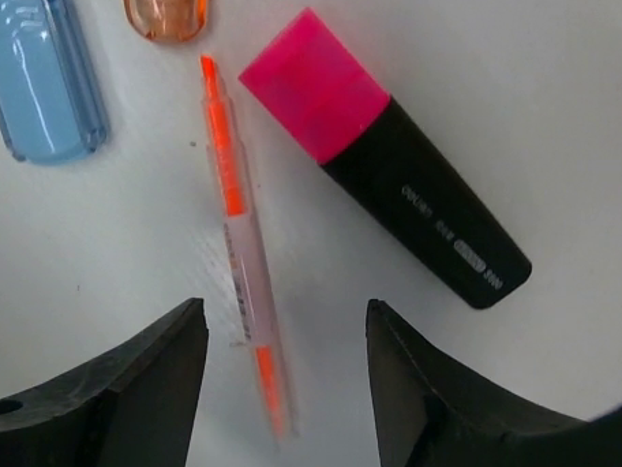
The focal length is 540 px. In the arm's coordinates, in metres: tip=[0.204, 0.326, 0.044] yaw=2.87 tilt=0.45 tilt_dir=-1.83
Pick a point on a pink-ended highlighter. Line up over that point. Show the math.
Pink-ended highlighter: at (307, 79)
Where the gripper would land: (288, 265)
Offset right in the image ≈ 0.006 m
Offset up in the image ≈ 0.061 m
Image right, in the arm's axes = (cos(yaw), sin(yaw)) = (cos(2.87), sin(2.87)) = (-0.963, 0.268)
Image up, in the arm's axes = (-sin(yaw), cos(yaw)) = (-0.268, -0.963)
Move = offset right * image right + offset up * image up = 0.006 * (-0.963, 0.268) + 0.061 * (-0.268, -0.963) = (-0.022, -0.057) m
Goal = tip + move = (0.204, 0.326) + (-0.022, -0.057) = (0.182, 0.269) m
Distance to move = sqrt((-0.022)^2 + (-0.057)^2) = 0.061 m
Lined up before the move (within 0.02 m)? 0.061 >= 0.02, so no
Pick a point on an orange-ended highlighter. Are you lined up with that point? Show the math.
Orange-ended highlighter: at (228, 159)
Where the gripper would land: (288, 265)
Offset right in the image ≈ -0.017 m
Offset up in the image ≈ 0.037 m
Image right, in the arm's axes = (cos(yaw), sin(yaw)) = (cos(2.87), sin(2.87)) = (-0.963, 0.268)
Image up, in the arm's axes = (-sin(yaw), cos(yaw)) = (-0.268, -0.963)
Move = offset right * image right + offset up * image up = -0.017 * (-0.963, 0.268) + 0.037 * (-0.268, -0.963) = (0.006, -0.040) m
Goal = tip + move = (0.204, 0.326) + (0.006, -0.040) = (0.210, 0.286) m
Distance to move = sqrt(0.006^2 + (-0.040)^2) = 0.040 m
Lined up (within 0.02 m)? 0.040 >= 0.02, so no
